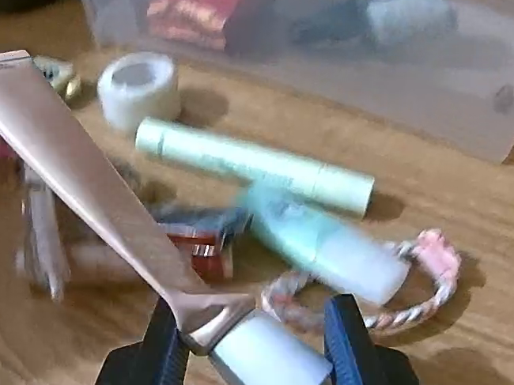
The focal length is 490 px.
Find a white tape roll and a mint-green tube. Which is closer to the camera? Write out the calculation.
White tape roll: at (139, 88), depth: about 23.9 cm
Mint-green tube: at (254, 167), depth: about 19.9 cm
Depths: 19.9 < 23.9
Closer to the camera: mint-green tube
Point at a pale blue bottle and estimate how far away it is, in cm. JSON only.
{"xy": [325, 246], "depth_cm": 16.5}
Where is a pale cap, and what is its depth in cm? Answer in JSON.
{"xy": [380, 16], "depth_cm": 19.2}
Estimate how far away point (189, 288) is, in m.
0.106
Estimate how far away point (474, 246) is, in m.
0.183
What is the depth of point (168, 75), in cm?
22.8
